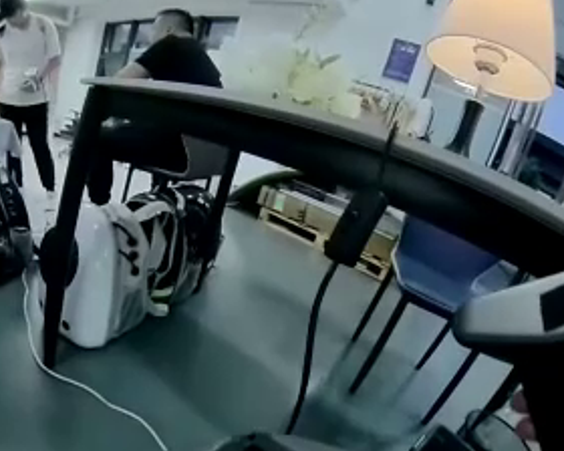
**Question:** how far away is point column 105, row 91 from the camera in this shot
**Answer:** 487 millimeters.

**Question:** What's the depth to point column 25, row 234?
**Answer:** 913 millimeters.

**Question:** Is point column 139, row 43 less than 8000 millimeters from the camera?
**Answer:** Yes.

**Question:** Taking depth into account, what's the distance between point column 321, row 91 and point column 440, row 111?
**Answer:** 3461 millimeters.

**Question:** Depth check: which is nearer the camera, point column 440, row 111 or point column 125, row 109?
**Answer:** Point column 125, row 109.

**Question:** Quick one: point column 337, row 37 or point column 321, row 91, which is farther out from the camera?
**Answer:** Point column 337, row 37.

